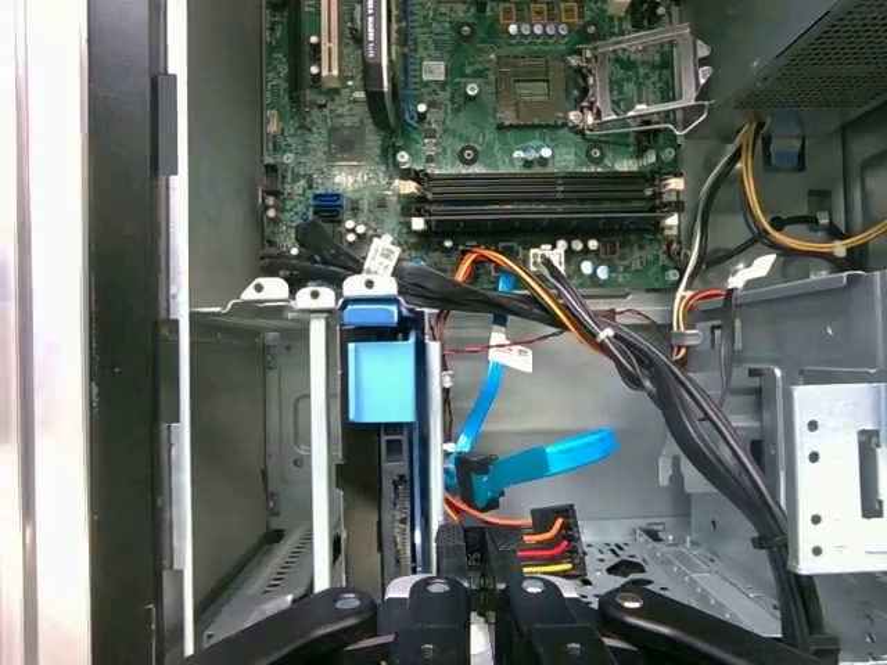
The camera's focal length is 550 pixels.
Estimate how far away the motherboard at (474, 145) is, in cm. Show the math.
Physical size ≈ 24.2 cm
Edges: (266, 145), (678, 145)
Apparent size = 678 - 266 = 412 px
Depth = focal length × physical size / apparent size = 550 × 24.2 / 412 = 32.3 cm
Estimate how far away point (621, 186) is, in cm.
31.4
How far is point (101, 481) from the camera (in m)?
0.159
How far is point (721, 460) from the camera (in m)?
0.213
